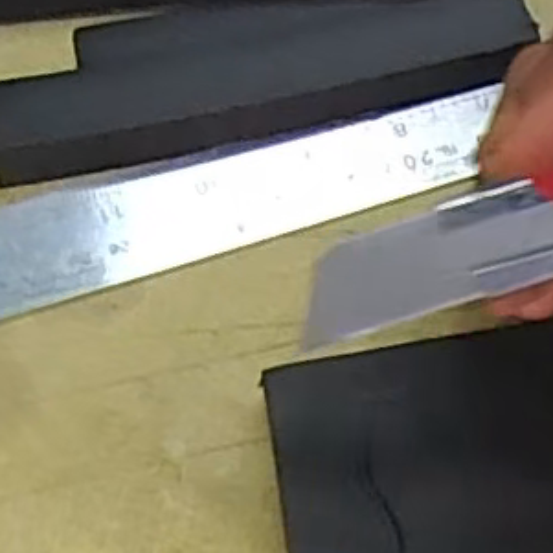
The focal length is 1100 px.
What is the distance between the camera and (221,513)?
25.2 cm

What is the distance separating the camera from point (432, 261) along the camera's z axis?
186mm

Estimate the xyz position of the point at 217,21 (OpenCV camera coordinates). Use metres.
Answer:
(-0.016, -0.070, 0.300)

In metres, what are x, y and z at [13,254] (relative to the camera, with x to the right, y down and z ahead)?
(-0.064, -0.006, 0.276)

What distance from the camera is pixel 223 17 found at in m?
0.300

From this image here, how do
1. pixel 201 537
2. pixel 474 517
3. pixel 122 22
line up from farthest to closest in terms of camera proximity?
1. pixel 122 22
2. pixel 201 537
3. pixel 474 517

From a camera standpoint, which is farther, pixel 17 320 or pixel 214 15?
pixel 214 15

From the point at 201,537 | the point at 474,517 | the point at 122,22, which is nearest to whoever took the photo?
the point at 474,517

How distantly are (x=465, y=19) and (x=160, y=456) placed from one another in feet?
0.446

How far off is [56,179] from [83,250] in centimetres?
2.2

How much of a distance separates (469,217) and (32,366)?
12.7 cm

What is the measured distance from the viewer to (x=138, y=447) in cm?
25.8

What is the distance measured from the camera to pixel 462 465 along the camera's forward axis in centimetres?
23.1

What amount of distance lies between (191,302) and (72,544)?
0.199ft

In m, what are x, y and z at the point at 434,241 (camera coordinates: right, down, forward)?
(0.027, -0.006, 0.184)

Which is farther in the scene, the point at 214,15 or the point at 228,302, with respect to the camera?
the point at 214,15

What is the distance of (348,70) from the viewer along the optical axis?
281mm

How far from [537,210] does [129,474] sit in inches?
4.75

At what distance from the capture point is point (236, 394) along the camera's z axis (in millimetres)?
262

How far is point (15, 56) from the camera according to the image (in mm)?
301

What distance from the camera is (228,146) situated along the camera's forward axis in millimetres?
287

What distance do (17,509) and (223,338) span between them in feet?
0.191

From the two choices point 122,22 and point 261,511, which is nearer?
point 261,511
